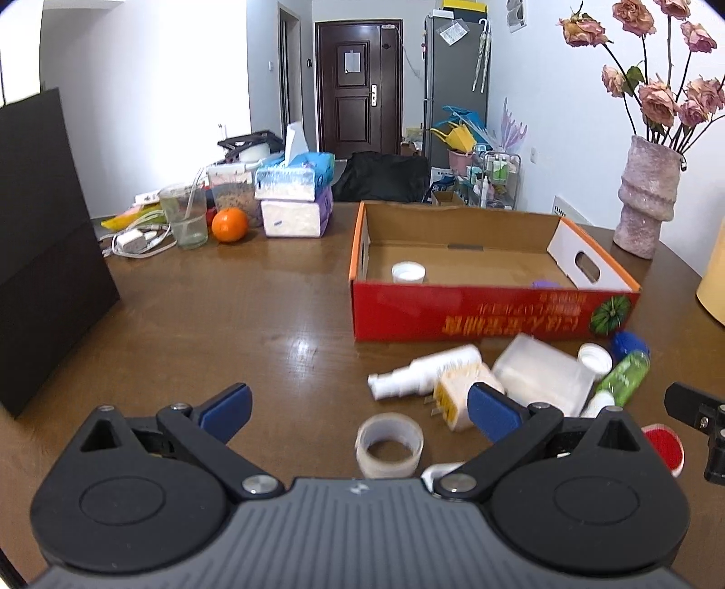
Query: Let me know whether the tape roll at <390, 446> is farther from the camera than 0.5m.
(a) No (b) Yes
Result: (a) No
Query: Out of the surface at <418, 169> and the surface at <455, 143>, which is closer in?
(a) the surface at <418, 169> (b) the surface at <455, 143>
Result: (a) the surface at <418, 169>
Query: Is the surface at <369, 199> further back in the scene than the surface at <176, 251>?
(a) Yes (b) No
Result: (a) Yes
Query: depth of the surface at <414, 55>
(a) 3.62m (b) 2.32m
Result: (a) 3.62m
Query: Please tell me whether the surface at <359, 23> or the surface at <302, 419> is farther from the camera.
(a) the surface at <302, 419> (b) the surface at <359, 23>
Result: (b) the surface at <359, 23>
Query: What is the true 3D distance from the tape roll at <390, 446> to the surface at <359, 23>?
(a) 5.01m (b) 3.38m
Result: (a) 5.01m
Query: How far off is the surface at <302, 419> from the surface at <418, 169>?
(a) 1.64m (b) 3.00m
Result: (a) 1.64m
